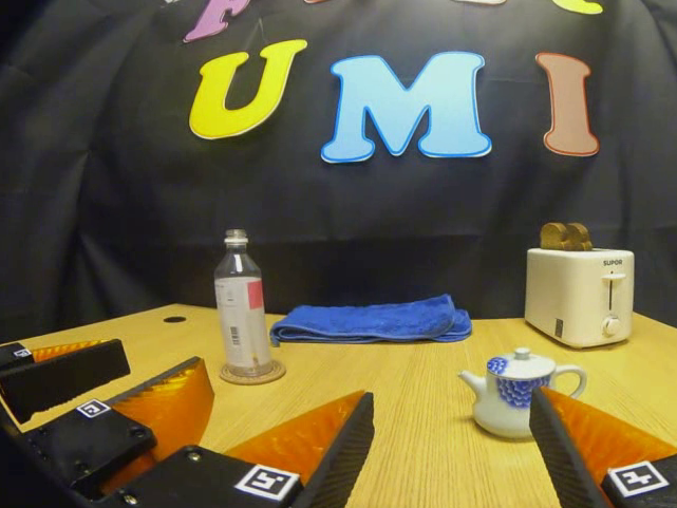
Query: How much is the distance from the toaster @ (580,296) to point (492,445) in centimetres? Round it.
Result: Looks like 30 cm.
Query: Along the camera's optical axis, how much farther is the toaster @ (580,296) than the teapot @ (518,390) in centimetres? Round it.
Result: Roughly 17 cm farther from the camera.
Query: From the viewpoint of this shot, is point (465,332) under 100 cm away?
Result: Yes
